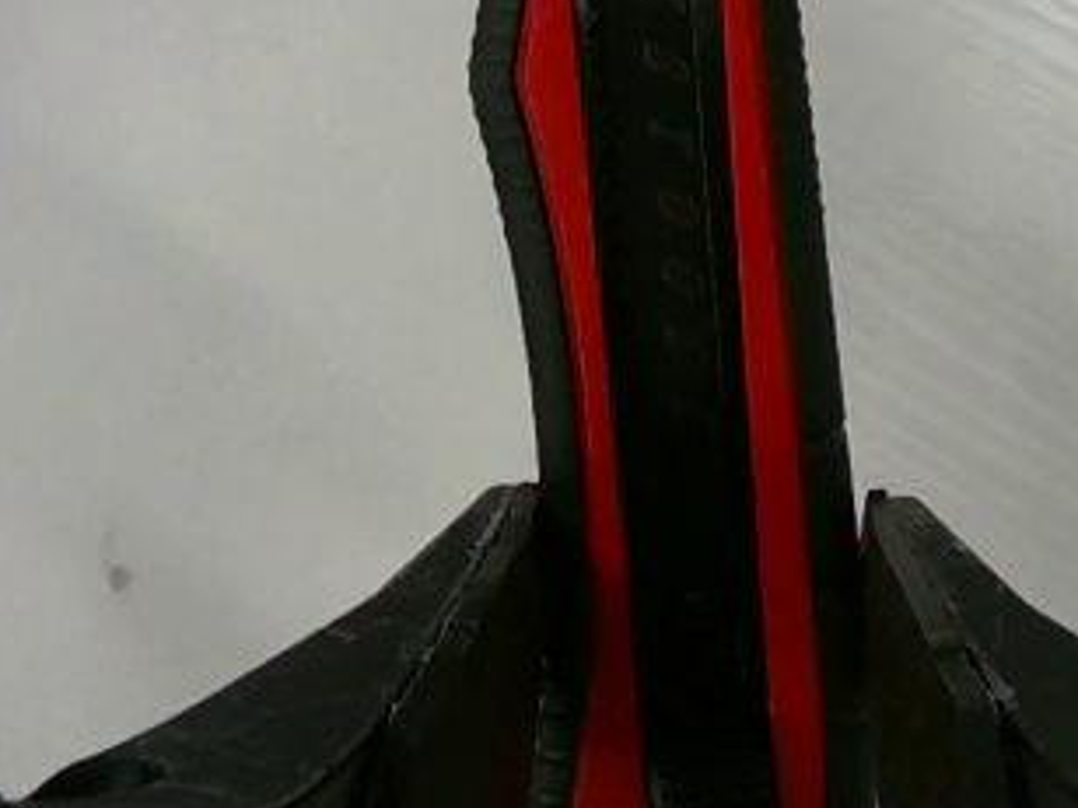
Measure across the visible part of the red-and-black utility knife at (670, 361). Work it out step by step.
True span ≈ 3.0 cm
Opposite edges: (528, 369), (836, 352)
Apparent span = sqrt((836 - 528)^2 + (369 - 352)^2) = 308 px
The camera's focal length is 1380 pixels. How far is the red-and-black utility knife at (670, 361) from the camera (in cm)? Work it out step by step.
Depth = focal length * true span / apparent span = 1380 * 3.0 / 308 = 13.4 cm
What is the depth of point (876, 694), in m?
0.127
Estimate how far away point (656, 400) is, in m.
0.135
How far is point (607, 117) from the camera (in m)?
0.135
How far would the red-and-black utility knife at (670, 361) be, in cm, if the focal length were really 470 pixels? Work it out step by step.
Depth = focal length * true span / apparent span = 470 * 3.0 / 308 = 4.6 cm
